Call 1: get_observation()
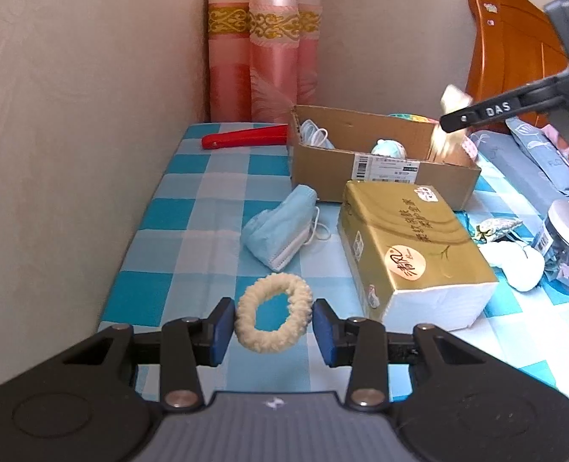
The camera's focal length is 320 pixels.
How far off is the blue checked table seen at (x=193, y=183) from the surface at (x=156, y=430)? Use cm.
35.0 cm

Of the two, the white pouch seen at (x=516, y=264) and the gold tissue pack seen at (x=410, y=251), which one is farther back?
the white pouch

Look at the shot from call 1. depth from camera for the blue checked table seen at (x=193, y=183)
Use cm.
37.4 cm

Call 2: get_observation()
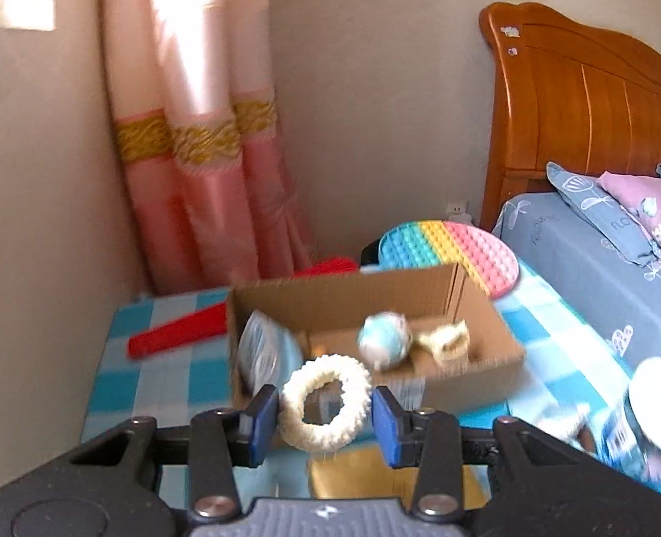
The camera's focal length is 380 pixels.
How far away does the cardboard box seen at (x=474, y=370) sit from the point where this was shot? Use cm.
25.6 cm

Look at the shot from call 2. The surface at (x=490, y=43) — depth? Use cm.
92.2 cm

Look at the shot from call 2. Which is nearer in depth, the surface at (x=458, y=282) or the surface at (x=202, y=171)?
the surface at (x=458, y=282)

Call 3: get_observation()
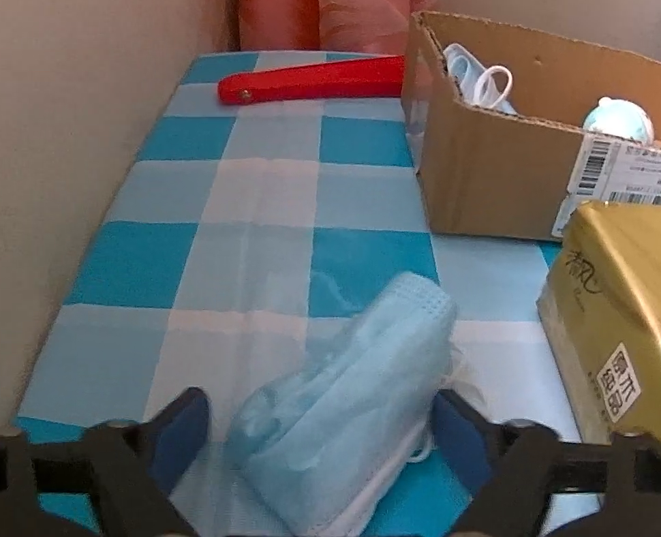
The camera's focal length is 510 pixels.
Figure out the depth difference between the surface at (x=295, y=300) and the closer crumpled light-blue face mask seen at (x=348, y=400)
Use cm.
7.6 cm

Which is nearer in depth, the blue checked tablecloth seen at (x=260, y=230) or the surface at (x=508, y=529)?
the surface at (x=508, y=529)

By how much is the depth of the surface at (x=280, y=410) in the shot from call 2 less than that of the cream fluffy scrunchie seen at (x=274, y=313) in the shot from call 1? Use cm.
10.4 cm

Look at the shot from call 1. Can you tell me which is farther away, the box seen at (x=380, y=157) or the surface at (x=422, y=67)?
the surface at (x=422, y=67)

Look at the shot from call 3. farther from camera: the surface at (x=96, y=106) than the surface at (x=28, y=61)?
yes

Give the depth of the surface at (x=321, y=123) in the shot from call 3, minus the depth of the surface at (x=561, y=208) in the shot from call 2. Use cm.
-64.7 cm

